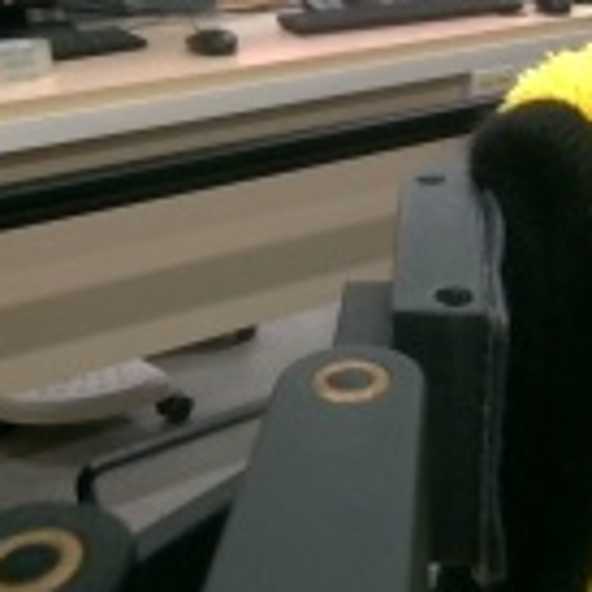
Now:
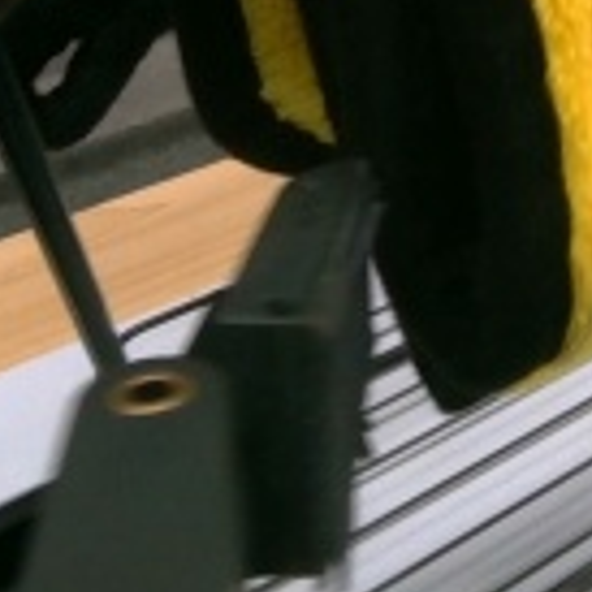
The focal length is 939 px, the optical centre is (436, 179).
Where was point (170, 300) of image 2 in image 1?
out of view
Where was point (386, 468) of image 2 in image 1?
out of view
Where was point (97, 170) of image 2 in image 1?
out of view
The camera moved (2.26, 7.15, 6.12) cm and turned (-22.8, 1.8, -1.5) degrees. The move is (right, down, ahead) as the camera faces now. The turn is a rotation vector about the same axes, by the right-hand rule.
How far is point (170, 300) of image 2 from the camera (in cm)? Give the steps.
In image 1: out of view, so can't triangulate
Depth ≈ 39.3 cm
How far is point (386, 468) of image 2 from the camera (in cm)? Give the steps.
In image 1: out of view, so can't triangulate
Depth ≈ 32.3 cm
